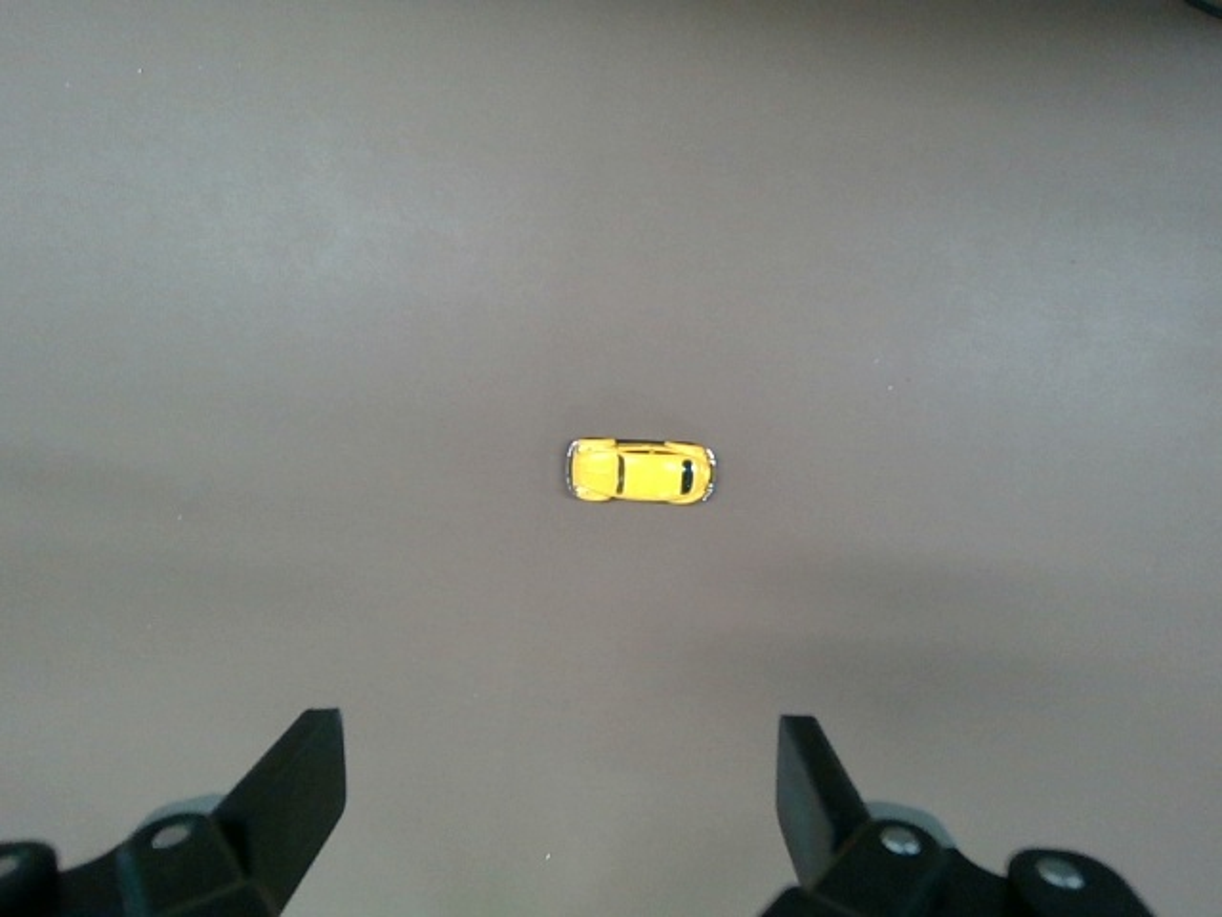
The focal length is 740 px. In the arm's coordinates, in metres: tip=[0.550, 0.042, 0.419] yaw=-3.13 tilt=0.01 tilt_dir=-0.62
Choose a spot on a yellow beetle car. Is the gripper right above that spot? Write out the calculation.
Yellow beetle car: pixel (604, 469)
Where the gripper would land: (601, 484)
Error right in the picture ~ 0.002 m
Error up in the picture ~ 0.012 m
Picture right, in the arm's axes = (cos(yaw), sin(yaw)) = (cos(-3.13), sin(-3.13)) = (-1.000, -0.012)
Picture up, in the arm's axes = (-sin(yaw), cos(yaw)) = (0.012, -1.000)
Move = error right * picture right + error up * picture up = 0.002 * (-1.000, -0.012) + 0.012 * (0.012, -1.000) = (-0.002, -0.012) m
New position = tip + move = (0.550, 0.042) + (-0.002, -0.012) = (0.548, 0.030) m
Length of the move = sqrt((-0.002)**2 + (-0.012)**2) = 0.012 m
Lined up (within 0.02 m)? 0.012 < 0.02, so yes
